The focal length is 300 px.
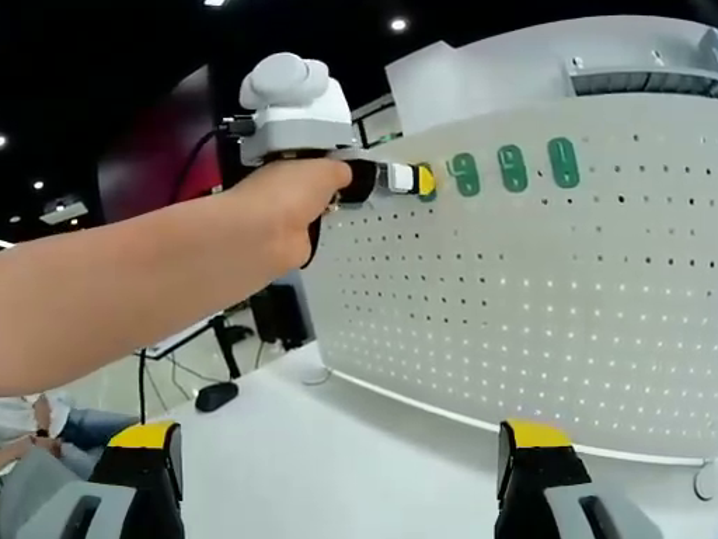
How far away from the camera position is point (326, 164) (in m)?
0.183

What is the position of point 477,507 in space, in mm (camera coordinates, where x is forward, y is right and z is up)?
(212, 128, -239)

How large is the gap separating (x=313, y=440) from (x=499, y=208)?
0.384m

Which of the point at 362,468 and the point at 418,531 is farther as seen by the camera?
the point at 362,468

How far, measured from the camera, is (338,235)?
1.444ft

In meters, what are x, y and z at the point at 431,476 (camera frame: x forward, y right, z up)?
(0.274, 0.088, -0.235)

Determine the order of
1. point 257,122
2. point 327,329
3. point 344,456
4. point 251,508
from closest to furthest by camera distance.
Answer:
point 257,122
point 251,508
point 344,456
point 327,329

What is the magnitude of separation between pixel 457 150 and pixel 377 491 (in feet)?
1.243

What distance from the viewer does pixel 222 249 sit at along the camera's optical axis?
13.6 cm

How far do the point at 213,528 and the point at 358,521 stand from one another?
6.75 inches

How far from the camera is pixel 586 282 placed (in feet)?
0.700

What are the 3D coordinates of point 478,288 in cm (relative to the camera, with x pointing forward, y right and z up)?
(30.2, 13.0, -1.9)

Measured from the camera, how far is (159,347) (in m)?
0.576

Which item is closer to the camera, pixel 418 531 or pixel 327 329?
pixel 418 531

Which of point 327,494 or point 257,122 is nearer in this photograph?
point 257,122

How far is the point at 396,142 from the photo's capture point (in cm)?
32.3

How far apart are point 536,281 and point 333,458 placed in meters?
0.324

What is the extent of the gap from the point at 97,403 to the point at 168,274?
10.906ft

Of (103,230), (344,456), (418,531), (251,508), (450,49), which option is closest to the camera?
(103,230)

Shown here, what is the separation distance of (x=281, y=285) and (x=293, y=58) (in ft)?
8.332

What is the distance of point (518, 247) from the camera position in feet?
0.849

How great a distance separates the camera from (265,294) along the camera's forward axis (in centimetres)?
254.9

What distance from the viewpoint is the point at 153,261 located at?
11.4 centimetres
